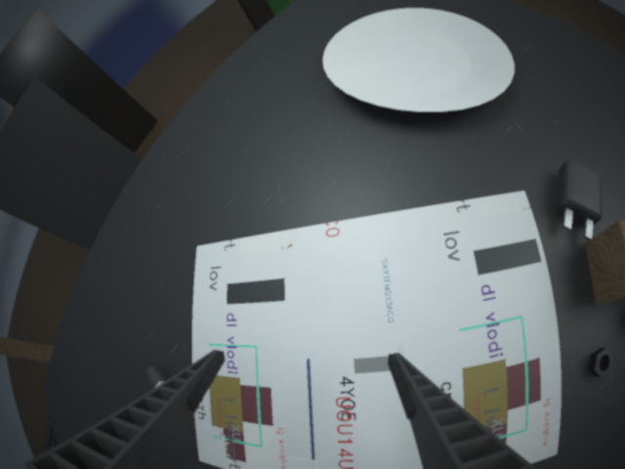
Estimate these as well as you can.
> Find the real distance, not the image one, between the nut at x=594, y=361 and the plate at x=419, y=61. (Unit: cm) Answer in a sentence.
The direct distance between the nut at x=594, y=361 and the plate at x=419, y=61 works out to 32.4 centimetres.
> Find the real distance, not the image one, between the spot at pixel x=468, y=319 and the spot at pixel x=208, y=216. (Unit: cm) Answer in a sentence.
The direct distance between the spot at pixel x=468, y=319 and the spot at pixel x=208, y=216 works out to 24.5 centimetres.
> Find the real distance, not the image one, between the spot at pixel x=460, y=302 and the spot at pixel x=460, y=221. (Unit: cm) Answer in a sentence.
The direct distance between the spot at pixel x=460, y=302 and the spot at pixel x=460, y=221 works out to 6.0 centimetres.
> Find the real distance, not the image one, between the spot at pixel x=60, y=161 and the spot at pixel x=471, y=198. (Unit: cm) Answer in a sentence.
The direct distance between the spot at pixel x=60, y=161 and the spot at pixel x=471, y=198 works out to 126.7 centimetres.
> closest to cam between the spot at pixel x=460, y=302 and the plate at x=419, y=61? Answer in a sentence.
Weighing the spot at pixel x=460, y=302 against the plate at x=419, y=61 for camera distance, the nearer is the spot at pixel x=460, y=302.
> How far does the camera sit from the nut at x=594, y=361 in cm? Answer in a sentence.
The estimated depth of the nut at x=594, y=361 from the camera is 10.5 centimetres.
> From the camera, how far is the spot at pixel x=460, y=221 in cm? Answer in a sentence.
The spot at pixel x=460, y=221 has a depth from the camera of 18.3 centimetres.
